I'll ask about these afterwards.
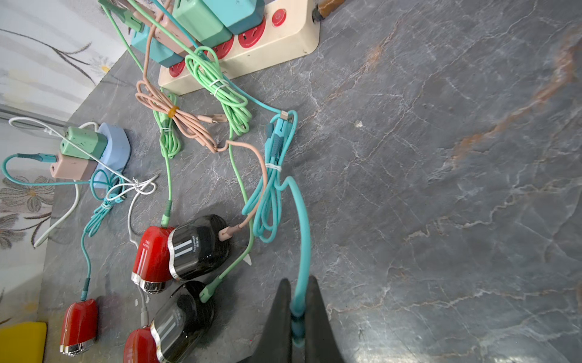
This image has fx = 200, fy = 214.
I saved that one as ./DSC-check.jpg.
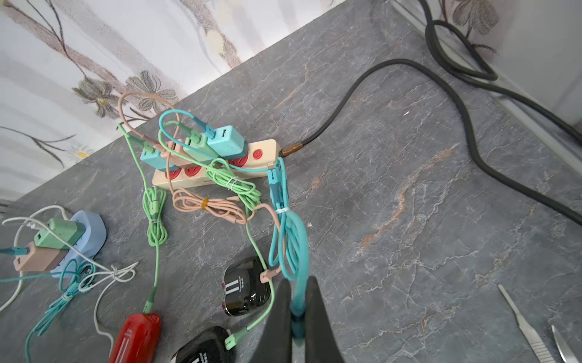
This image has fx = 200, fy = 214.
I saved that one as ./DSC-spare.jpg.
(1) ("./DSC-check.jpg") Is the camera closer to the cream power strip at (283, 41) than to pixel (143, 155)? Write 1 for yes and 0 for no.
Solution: 1
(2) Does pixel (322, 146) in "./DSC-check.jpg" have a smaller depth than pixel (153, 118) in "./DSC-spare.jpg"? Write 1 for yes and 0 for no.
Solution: 1
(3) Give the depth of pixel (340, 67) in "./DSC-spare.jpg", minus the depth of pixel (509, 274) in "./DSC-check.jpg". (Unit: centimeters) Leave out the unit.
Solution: 25.5
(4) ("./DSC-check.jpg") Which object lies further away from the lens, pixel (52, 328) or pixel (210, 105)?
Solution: pixel (52, 328)
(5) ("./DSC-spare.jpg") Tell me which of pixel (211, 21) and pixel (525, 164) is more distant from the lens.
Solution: pixel (211, 21)
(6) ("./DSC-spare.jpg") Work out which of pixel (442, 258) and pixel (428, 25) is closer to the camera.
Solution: pixel (442, 258)
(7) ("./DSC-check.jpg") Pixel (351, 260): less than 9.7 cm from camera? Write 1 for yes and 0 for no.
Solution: 0
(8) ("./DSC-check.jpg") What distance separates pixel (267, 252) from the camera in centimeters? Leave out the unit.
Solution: 19.9
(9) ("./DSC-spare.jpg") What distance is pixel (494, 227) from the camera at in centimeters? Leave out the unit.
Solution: 21.1
